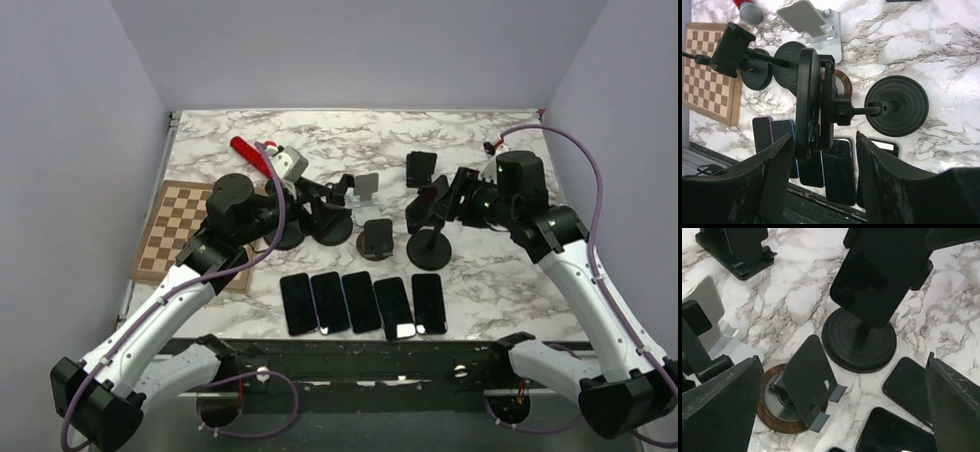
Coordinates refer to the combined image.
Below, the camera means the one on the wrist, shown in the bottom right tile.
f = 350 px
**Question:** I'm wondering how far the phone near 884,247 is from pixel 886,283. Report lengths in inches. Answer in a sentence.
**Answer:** In the real scene, pixel 886,283 and the phone near 884,247 are separated by 1.4 in, point to point.

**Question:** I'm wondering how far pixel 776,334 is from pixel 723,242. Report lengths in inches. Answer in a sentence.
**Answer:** In the real scene, pixel 723,242 and pixel 776,334 are separated by 7.1 in, point to point.

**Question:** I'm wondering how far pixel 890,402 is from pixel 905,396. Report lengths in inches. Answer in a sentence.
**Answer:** In the real scene, pixel 905,396 and pixel 890,402 are separated by 0.9 in, point to point.

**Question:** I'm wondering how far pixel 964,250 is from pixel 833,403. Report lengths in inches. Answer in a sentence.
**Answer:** In the real scene, pixel 833,403 and pixel 964,250 are separated by 17.2 in, point to point.

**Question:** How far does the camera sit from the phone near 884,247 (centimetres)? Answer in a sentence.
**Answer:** The distance from the camera to the phone near 884,247 is 32.9 cm.

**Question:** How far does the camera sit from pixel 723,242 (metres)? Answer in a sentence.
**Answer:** Relative to the camera, pixel 723,242 sits at a depth of 0.558 m.

